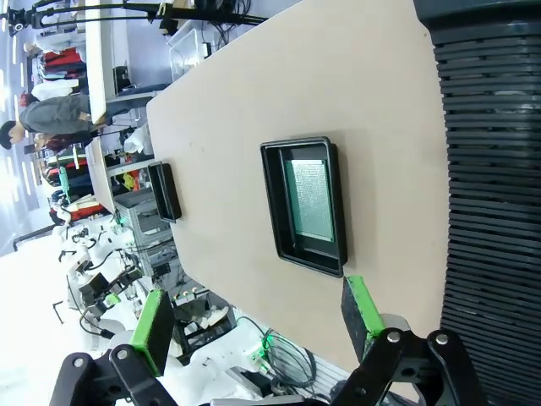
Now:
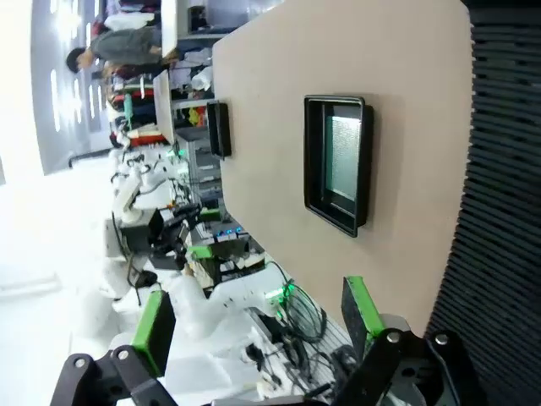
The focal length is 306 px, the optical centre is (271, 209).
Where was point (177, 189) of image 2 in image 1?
[126, 258]
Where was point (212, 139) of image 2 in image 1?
[159, 202]
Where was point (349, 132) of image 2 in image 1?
[313, 173]
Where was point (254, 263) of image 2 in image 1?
[217, 320]
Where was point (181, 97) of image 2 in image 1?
[114, 163]
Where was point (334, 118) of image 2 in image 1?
[294, 162]
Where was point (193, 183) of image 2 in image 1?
[140, 251]
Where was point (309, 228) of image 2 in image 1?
[284, 277]
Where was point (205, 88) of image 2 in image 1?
[139, 150]
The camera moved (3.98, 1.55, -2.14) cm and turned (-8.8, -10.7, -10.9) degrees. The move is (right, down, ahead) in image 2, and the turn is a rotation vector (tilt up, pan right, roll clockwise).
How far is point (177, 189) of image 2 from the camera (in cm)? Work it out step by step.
In image 1: (126, 258)
Lens distortion: too large to triangulate
Depth by eye ≈ 286.7 cm
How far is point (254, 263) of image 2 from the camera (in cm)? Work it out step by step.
In image 1: (217, 320)
Lens distortion: too large to triangulate
Depth by eye ≈ 339.3 cm
